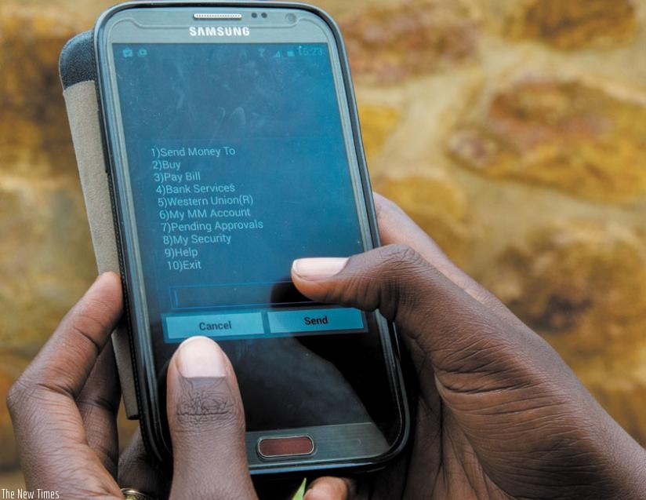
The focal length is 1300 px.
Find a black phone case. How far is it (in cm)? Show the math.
Location: (96, 185)
Endpoints: (74, 38), (131, 417)
Span in the image = √((131 - 74)² + (417 - 38)²) = 383 px
Physical span ≈ 12.0 cm
Distance from the camera = focal length × physical span / span in the image = 1300 × 12.0 / 383 = 40.7 cm
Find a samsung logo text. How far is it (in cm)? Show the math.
Location: (219, 31)
Endpoints: (188, 31), (248, 31)
Span in the image = 248 - 188 = 60 px
Physical span ≈ 2.0 cm
Distance from the camera = focal length × physical span / span in the image = 1300 × 2.0 / 60 = 43.3 cm
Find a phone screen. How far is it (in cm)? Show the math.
Location: (249, 222)
Endpoints: (193, 43), (318, 423)
Span in the image = √((318 - 193)² + (423 - 43)²) = 400 px
Physical span ≈ 12.4 cm
Distance from the camera = focal length × physical span / span in the image = 1300 × 12.4 / 400 = 40.3 cm
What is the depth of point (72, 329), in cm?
38.6
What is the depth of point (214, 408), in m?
0.358
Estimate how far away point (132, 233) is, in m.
0.394
